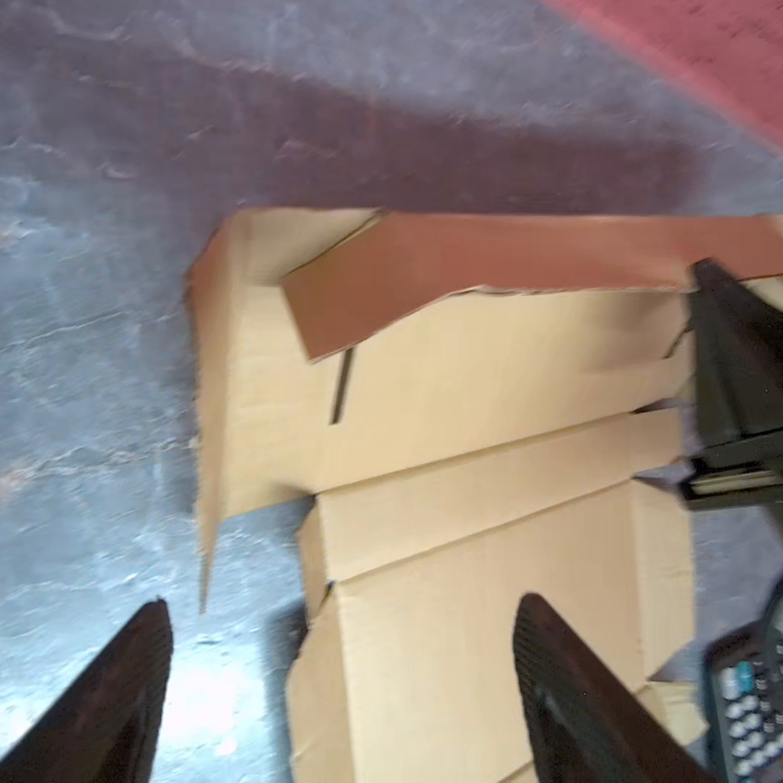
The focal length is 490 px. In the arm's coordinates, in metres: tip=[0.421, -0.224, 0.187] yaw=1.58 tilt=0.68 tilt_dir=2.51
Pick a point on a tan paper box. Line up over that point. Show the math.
Tan paper box: at (480, 397)
Where the gripper would land: (198, 471)
Error right in the picture ~ 0.159 m
Error up in the picture ~ 0.033 m
Picture right, in the arm's axes = (cos(yaw), sin(yaw)) = (cos(1.58), sin(1.58)) = (-0.009, 1.000)
Picture up, in the arm's axes = (-sin(yaw), cos(yaw)) = (-1.000, -0.009)
Move = error right * picture right + error up * picture up = 0.159 * (-0.009, 1.000) + 0.033 * (-1.000, -0.009) = (-0.034, 0.159) m
New position = tip + move = (0.421, -0.224) + (-0.034, 0.159) = (0.387, -0.065) m
Length of the move = sqrt((-0.034)**2 + 0.159**2) = 0.163 m
Lined up before moving (within 0.02 m)? 0.163 >= 0.02, so no
